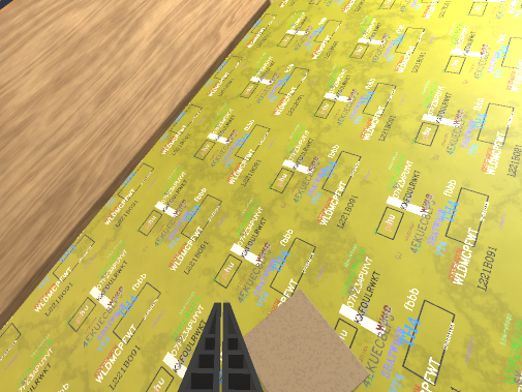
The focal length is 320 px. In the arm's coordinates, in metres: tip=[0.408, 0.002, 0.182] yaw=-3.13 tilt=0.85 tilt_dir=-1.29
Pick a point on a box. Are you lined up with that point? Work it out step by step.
Box: pixel (303, 357)
Where the gripper would land if lowered vertically: (294, 364)
Offset right in the image ≈ 0.010 m
Offset up in the image ≈ 0.006 m
Image right, in the arm's axes = (cos(yaw), sin(yaw)) = (cos(-3.13), sin(-3.13)) = (-1.000, -0.012)
Image up, in the arm's axes = (-sin(yaw), cos(yaw)) = (0.012, -1.000)
Move = offset right × image right + offset up × image up = 0.010 × (-1.000, -0.012) + 0.006 × (0.012, -1.000) = (-0.010, -0.006) m
Goal = tip + move = (0.408, 0.002) + (-0.010, -0.006) = (0.398, -0.004) m
Distance to move = √((-0.010)² + (-0.006)²) = 0.012 m
Lined up (within 0.02 m)? 0.012 < 0.02, so yes
